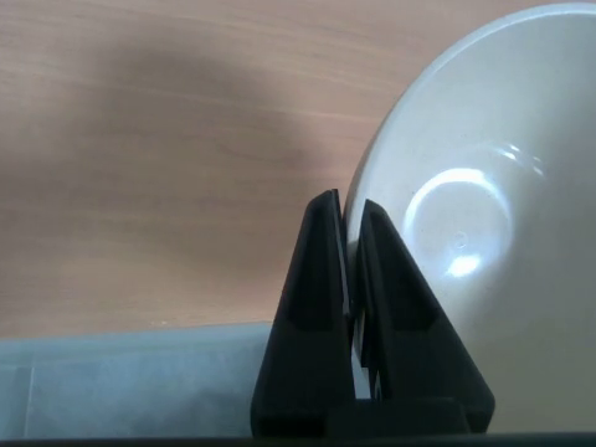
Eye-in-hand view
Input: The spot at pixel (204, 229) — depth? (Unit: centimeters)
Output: 26.1
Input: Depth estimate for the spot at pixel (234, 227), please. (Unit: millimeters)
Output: 268
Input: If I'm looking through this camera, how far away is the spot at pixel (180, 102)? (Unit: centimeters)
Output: 27.7
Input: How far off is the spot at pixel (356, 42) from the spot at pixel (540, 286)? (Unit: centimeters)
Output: 24.7
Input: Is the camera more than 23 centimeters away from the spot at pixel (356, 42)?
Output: yes
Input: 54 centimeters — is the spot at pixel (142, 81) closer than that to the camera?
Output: yes
